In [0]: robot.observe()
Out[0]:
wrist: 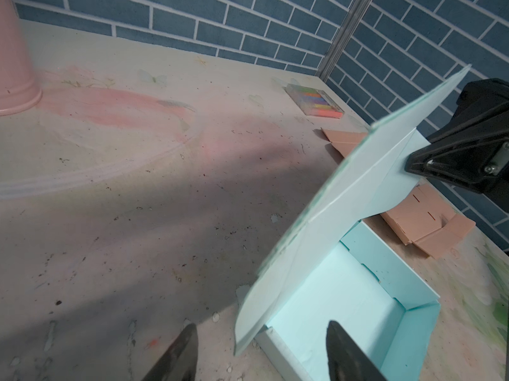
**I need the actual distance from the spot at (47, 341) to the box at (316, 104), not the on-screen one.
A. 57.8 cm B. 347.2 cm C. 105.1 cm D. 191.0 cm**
A.

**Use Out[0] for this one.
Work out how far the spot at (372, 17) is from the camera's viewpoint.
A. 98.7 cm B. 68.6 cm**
B.

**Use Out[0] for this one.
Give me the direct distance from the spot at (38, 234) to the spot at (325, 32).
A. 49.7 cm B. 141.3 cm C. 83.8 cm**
C.

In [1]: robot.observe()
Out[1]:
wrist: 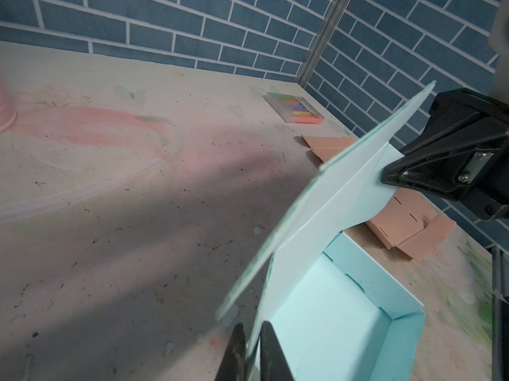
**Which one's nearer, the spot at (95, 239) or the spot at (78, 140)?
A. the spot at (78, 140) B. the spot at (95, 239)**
B.

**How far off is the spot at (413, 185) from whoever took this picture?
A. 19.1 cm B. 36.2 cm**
A.

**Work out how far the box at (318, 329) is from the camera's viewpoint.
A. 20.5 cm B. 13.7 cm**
A.

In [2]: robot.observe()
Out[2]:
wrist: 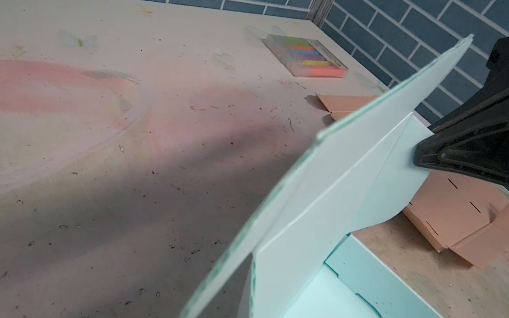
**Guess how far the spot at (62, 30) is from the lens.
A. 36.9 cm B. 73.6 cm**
A.

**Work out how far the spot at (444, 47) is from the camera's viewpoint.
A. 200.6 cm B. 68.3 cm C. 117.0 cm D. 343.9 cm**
B.

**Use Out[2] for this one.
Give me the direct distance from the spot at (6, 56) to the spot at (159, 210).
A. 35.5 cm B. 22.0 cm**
B.

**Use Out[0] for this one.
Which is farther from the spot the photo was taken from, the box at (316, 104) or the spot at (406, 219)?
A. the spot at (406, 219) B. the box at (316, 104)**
B.

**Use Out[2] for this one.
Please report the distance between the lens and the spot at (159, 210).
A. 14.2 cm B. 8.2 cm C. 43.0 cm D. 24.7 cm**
D.

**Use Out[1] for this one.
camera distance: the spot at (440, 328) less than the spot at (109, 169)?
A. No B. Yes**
A.

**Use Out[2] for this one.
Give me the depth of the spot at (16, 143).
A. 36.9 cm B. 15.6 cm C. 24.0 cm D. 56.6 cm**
C.

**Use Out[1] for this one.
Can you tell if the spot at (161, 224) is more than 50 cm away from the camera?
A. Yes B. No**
B.

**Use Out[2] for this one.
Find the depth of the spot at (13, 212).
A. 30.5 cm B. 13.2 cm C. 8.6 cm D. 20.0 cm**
D.

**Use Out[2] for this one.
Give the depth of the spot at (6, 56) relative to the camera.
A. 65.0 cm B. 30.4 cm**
B.

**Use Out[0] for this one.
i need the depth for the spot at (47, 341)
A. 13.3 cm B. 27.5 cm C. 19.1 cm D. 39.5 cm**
A.

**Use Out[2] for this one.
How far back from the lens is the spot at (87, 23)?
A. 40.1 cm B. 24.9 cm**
A.

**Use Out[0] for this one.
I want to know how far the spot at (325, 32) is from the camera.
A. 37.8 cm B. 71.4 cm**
B.

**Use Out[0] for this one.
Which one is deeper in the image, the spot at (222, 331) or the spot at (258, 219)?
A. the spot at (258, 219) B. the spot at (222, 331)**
A.

